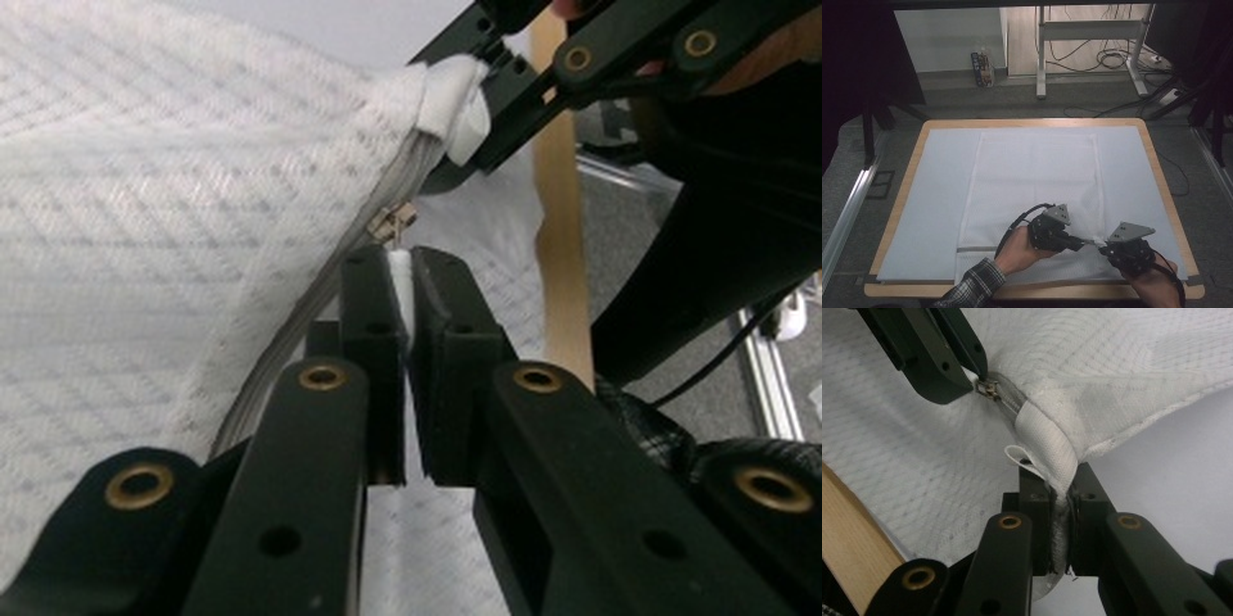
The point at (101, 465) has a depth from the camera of 6.1 cm.
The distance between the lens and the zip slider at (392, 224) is 12.8 cm.
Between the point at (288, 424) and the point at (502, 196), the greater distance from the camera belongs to the point at (502, 196).
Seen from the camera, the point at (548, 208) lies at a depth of 23.6 cm.
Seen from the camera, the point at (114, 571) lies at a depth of 4.8 cm.
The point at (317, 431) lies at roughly 6.6 cm from the camera.
